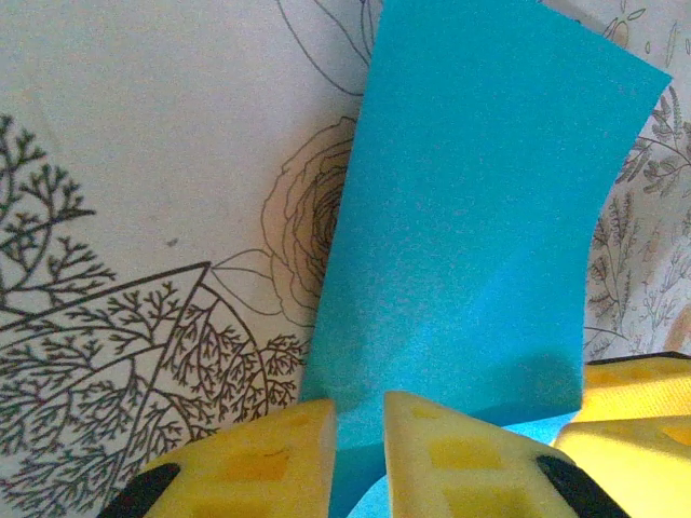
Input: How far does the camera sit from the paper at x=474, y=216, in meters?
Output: 0.098
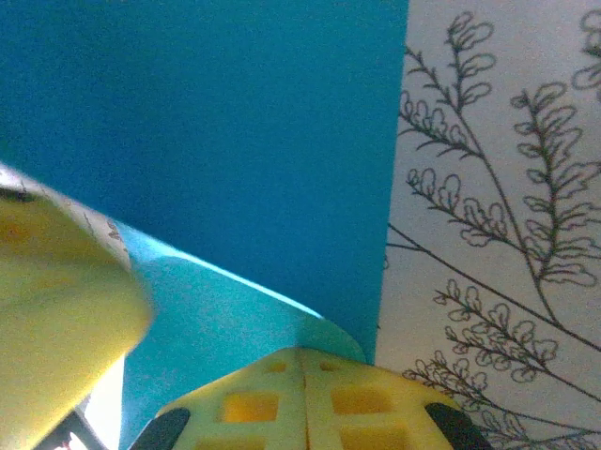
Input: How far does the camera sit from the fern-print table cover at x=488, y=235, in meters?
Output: 0.053
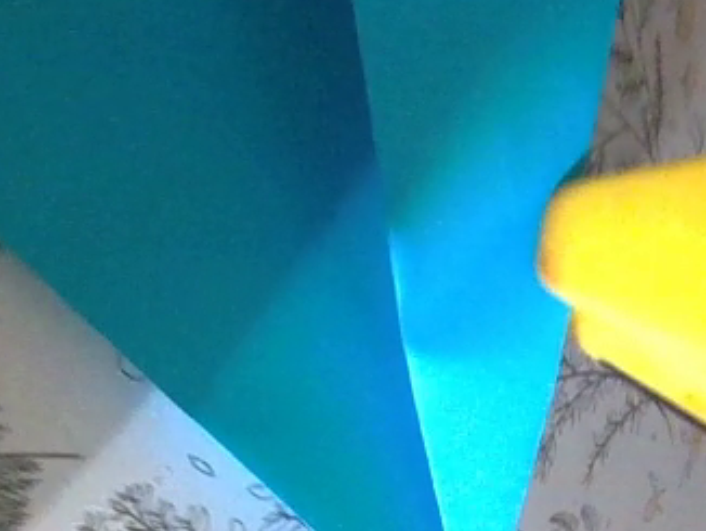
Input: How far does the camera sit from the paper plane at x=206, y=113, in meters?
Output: 0.110
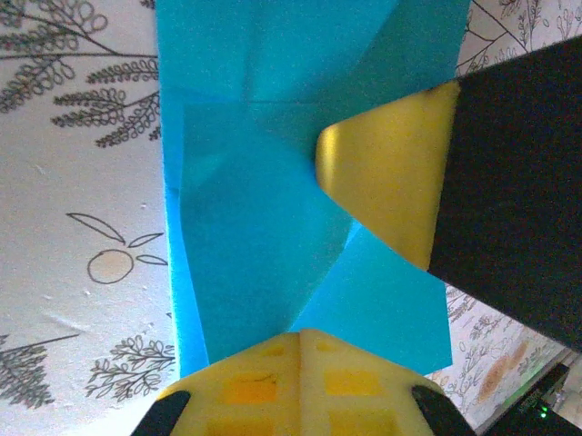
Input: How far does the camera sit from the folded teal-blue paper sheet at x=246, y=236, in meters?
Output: 0.090
